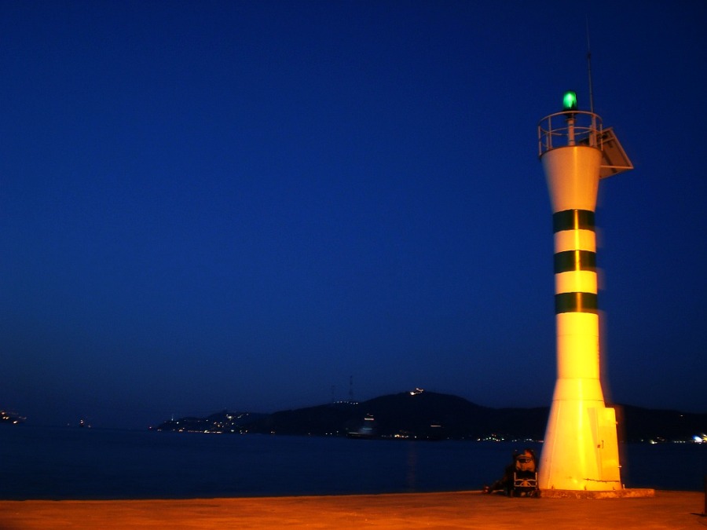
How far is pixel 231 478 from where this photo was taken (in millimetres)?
59219

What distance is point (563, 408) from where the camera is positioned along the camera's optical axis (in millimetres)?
15547

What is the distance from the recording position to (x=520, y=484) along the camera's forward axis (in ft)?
48.7

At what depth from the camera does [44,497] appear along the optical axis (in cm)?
4059

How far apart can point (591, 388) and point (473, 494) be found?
10.6 ft

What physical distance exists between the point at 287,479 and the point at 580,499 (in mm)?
49379

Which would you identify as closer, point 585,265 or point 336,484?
point 585,265

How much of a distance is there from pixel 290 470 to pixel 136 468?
14.4 m

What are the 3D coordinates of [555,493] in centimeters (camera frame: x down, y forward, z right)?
(445, 1499, 394)

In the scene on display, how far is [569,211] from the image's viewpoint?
52.2ft

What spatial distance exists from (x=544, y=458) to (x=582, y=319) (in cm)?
292

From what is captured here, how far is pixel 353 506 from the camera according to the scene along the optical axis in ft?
40.0

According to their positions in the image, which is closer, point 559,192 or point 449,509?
point 449,509

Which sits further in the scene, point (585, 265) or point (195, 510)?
point (585, 265)

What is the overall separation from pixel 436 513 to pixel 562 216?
725 centimetres

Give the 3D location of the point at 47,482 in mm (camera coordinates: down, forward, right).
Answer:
(14577, 51562, -20498)

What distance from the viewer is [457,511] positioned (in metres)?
11.9

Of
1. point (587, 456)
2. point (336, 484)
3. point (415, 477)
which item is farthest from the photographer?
point (415, 477)

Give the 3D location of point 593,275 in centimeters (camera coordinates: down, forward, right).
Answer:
(22, 1574, 491)

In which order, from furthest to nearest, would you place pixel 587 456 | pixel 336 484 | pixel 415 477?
pixel 415 477 > pixel 336 484 > pixel 587 456

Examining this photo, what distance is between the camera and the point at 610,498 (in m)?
14.8

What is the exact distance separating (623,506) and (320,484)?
148 feet

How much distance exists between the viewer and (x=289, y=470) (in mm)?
73250
